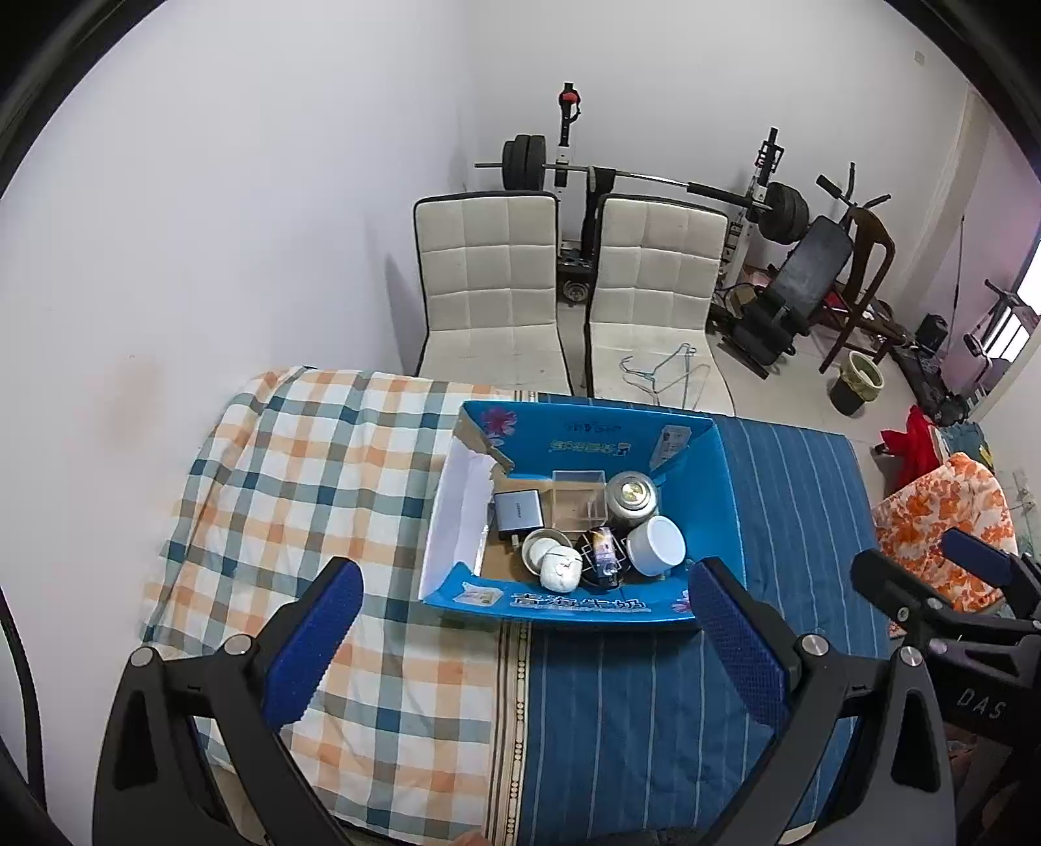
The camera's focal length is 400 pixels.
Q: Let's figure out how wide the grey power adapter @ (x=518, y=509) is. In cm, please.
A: Approximately 5.6cm.
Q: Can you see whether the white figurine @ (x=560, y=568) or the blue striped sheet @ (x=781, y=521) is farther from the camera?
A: The blue striped sheet.
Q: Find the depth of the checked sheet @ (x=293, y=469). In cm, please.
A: Approximately 54.8cm.
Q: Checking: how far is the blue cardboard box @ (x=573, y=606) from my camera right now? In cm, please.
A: Approximately 39.9cm.
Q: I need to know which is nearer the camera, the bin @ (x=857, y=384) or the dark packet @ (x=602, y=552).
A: The dark packet.
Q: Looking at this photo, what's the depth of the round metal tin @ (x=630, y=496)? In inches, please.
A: Approximately 18.7in.
